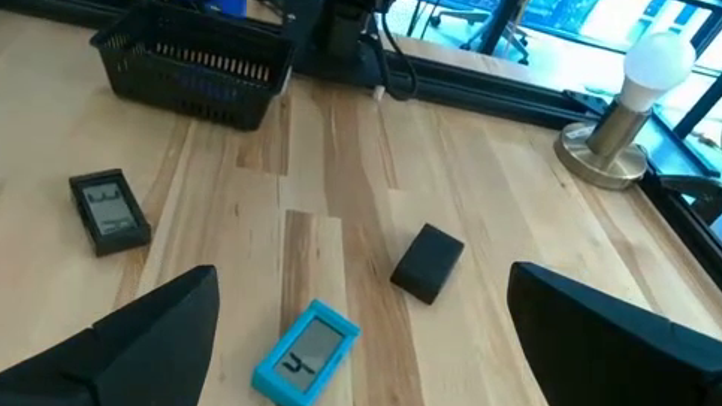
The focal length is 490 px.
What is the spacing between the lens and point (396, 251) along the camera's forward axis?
379mm

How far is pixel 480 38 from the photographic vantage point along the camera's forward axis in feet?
9.207

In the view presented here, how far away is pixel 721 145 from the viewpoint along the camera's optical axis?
3.194 meters

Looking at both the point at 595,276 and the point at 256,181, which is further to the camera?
the point at 595,276

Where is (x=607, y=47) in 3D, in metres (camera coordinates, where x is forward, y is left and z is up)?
(3.602, -1.781, 1.133)

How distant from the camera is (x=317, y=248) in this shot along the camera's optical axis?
356mm

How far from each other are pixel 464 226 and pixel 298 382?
0.220 meters

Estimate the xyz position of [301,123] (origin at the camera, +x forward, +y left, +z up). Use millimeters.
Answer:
(471, 59, 78)

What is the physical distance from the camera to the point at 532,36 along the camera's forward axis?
3596 mm

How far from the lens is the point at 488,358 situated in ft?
1.081

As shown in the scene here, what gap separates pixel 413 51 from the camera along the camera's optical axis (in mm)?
663

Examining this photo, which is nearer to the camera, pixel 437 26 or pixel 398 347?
pixel 398 347

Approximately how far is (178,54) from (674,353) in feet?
1.656

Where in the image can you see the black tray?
(196,67)

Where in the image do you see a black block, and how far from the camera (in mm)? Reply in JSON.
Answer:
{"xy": [428, 261], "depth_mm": 357}

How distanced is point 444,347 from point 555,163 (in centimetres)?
31.6

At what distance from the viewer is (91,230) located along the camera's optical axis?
0.965 ft

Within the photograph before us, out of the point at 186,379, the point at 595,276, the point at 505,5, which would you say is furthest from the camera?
the point at 505,5

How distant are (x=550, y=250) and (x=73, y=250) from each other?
0.377 meters
